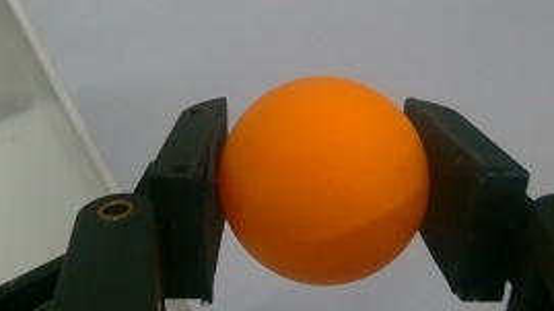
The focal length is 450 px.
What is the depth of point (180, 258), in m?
0.080
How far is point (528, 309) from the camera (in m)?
0.072
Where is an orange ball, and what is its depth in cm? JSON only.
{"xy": [322, 174], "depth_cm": 8.1}
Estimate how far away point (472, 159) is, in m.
0.078
